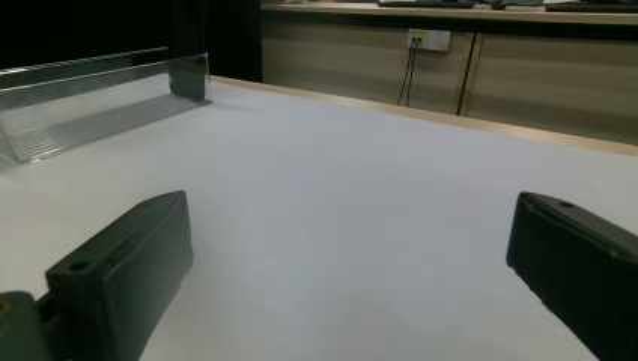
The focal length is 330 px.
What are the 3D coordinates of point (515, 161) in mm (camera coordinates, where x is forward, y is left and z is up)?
(336, -205, 20)

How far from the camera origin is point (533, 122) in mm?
1394

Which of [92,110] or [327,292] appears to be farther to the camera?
[92,110]

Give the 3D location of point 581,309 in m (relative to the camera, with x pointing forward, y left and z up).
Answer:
(0.068, -0.056, -0.027)

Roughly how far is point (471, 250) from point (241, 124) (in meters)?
0.313

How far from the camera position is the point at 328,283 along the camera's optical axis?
20.1 cm

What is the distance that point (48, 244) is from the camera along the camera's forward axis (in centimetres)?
23.0

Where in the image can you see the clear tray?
(91, 113)

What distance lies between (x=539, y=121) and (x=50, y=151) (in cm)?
162.5

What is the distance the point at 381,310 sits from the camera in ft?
0.602

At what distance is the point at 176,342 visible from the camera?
16.8cm

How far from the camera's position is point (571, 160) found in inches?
13.28

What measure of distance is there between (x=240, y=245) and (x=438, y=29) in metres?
1.443

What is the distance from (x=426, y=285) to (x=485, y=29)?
4.715 feet

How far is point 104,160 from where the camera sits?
340 millimetres

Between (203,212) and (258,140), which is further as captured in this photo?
(258,140)

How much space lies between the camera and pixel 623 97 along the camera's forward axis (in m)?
1.222

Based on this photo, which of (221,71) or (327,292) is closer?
(327,292)
